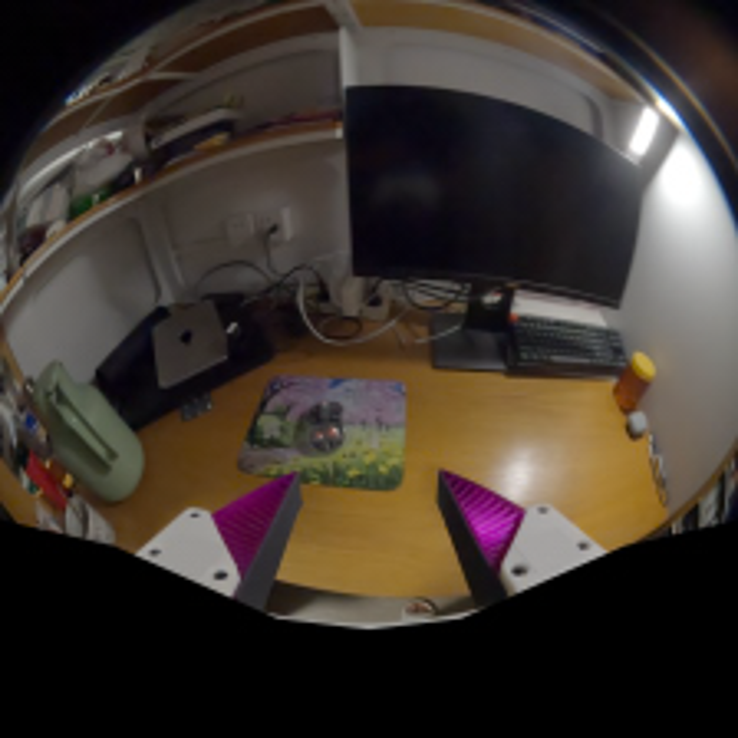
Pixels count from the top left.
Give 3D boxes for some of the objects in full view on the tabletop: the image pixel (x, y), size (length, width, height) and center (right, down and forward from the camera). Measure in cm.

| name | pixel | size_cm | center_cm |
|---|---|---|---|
| colorful floral mouse pad | [337, 433] | [26.4, 21.0, 2.7] | [-7.1, 8.7, 46.4] |

